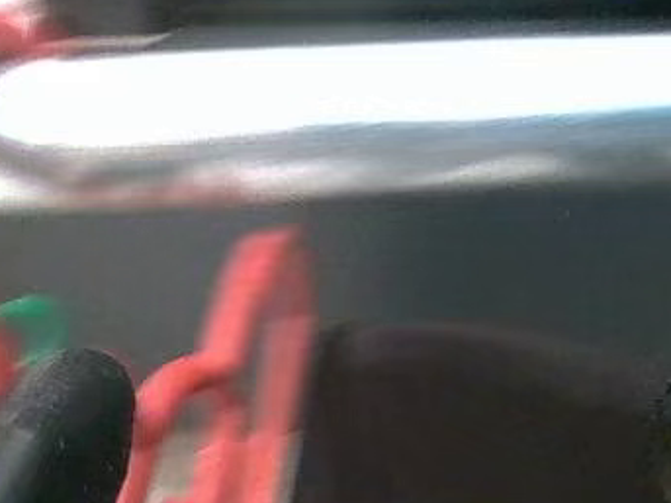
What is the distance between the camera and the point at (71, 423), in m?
around 0.077 m
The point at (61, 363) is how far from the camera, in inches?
around 3.6 in
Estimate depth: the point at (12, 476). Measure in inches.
around 2.6 in
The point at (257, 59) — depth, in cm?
around 10.8 cm
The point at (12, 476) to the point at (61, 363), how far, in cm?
around 2.7 cm
